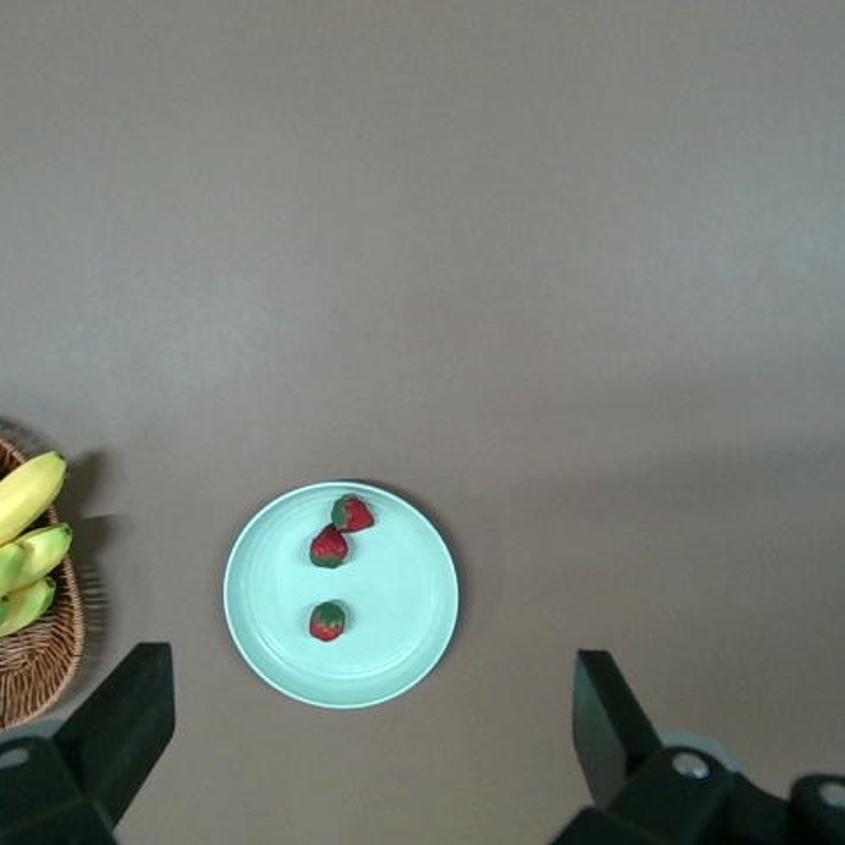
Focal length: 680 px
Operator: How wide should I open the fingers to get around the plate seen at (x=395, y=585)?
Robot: 19.9 centimeters
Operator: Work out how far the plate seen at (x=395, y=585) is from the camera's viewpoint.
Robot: 59.3 centimeters
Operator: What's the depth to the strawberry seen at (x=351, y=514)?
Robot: 56.6 centimeters
